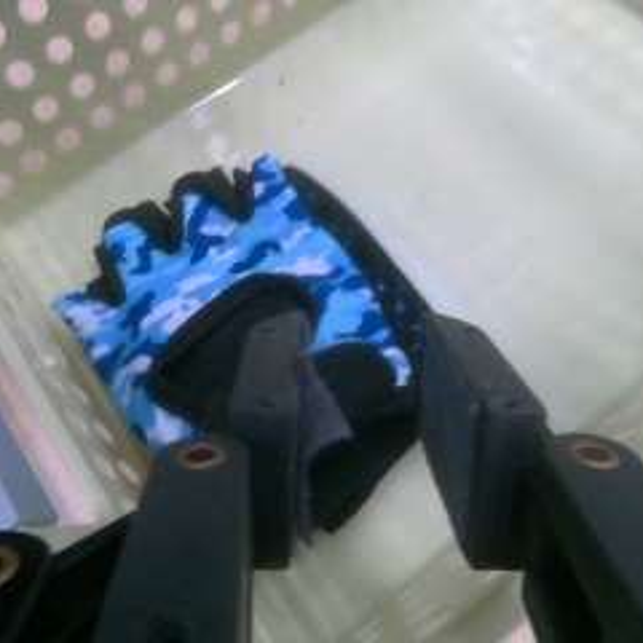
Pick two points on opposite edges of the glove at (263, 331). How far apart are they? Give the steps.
Actual size ≈ 9.7 cm
Opposite edges: (149, 446), (365, 230)
Size in pixels = √((365 − 149)² + (446 − 230)²) = 305 px
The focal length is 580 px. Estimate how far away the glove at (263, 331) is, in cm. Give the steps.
Distance from the camera = focal length × actual size ÷ size in pixels = 580 × 9.7 ÷ 305 = 18.4 cm
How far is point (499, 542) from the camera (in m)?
0.074
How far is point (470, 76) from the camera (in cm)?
23.5
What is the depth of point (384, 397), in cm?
16.2
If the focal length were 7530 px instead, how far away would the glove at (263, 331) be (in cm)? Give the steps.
Distance from the camera = focal length × actual size ÷ size in pixels = 7530 × 9.7 ÷ 305 = 239.5 cm
